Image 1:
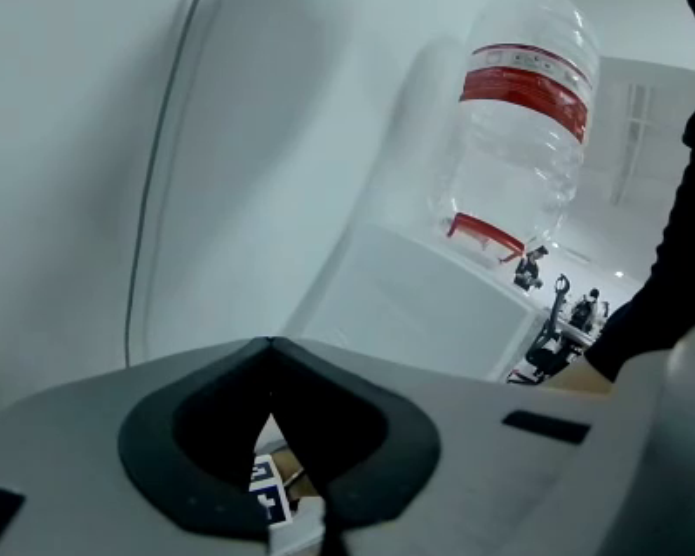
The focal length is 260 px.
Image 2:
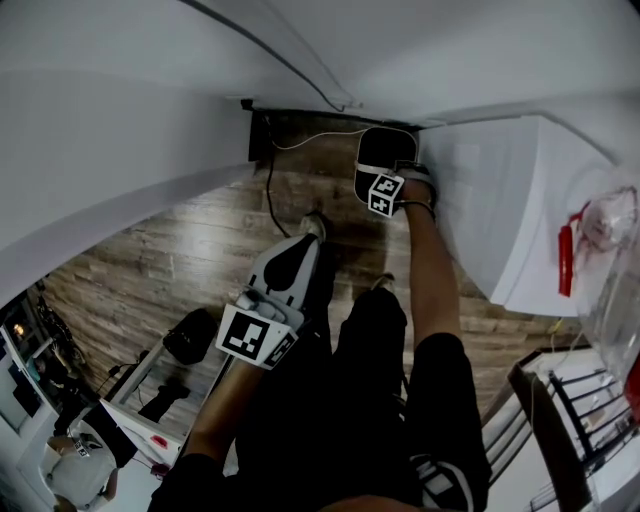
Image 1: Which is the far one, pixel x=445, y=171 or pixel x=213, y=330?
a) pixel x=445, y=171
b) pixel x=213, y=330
a) pixel x=445, y=171
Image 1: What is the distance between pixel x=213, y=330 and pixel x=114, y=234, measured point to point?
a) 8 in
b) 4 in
a) 8 in
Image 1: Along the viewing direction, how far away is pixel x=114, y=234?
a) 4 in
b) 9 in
b) 9 in
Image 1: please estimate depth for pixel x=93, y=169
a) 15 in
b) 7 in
b) 7 in
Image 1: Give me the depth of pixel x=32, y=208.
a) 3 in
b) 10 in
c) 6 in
c) 6 in
